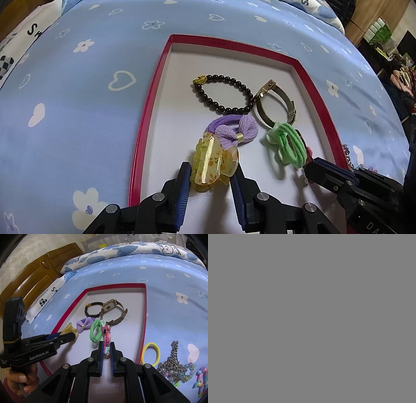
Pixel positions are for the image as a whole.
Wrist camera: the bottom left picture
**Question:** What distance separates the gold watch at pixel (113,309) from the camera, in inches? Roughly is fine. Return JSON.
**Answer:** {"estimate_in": 8}

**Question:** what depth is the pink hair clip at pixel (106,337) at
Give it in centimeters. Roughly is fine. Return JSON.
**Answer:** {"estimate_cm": 12}

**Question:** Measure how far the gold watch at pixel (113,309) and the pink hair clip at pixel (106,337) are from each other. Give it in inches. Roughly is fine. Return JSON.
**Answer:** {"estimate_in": 4}

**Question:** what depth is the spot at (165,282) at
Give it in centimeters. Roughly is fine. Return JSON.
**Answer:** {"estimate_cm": 18}

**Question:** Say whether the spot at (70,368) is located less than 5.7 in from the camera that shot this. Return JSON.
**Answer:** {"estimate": true}

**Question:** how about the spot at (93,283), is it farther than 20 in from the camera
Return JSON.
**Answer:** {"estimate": false}

